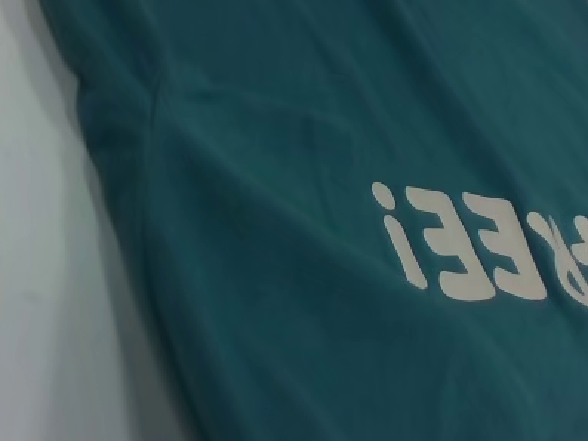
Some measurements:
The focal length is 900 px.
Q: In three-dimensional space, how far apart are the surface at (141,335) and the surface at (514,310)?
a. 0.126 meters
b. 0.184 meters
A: b. 0.184 meters
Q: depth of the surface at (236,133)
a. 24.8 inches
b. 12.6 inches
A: b. 12.6 inches
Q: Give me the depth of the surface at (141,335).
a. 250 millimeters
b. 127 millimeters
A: a. 250 millimeters
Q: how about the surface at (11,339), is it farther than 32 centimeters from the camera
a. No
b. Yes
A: a. No
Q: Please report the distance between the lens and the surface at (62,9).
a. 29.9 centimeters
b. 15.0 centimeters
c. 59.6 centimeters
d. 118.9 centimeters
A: a. 29.9 centimeters
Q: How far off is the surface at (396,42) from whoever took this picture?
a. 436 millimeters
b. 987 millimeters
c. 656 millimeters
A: a. 436 millimeters
